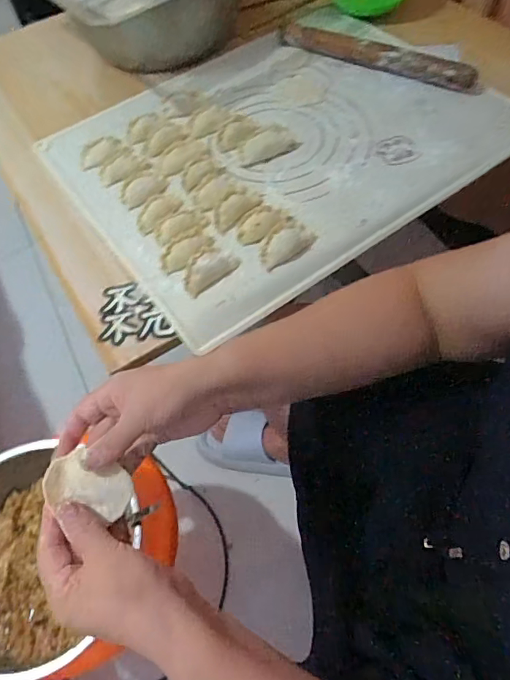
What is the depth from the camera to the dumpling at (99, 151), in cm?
59.2
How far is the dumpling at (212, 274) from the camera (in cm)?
47.7
